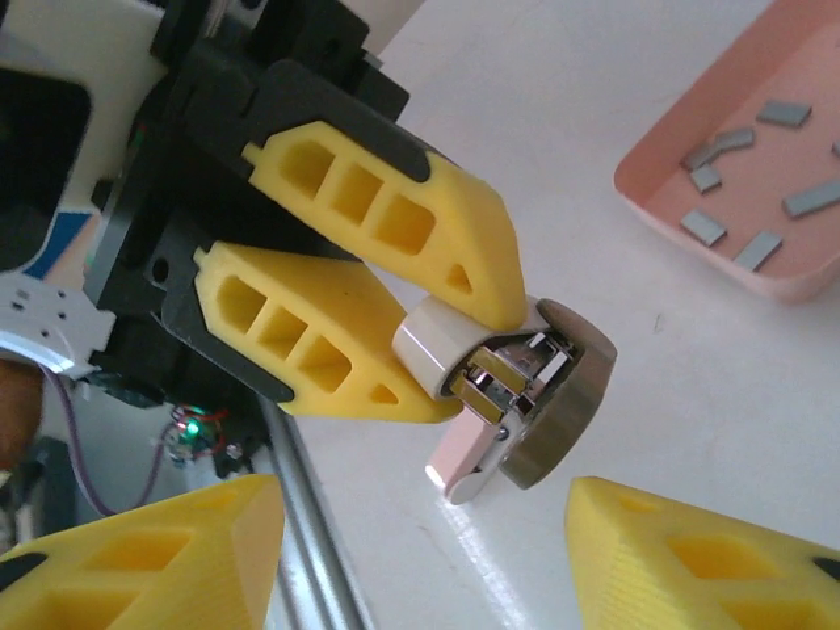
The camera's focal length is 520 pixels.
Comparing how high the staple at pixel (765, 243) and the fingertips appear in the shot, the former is higher.
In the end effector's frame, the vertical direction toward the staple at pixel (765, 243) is down.
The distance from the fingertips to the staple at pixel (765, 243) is 28.3 cm.
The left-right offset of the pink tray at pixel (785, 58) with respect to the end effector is 23.0 cm to the right.
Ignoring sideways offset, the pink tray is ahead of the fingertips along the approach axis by 29.7 cm.
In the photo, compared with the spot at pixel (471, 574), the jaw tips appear higher.
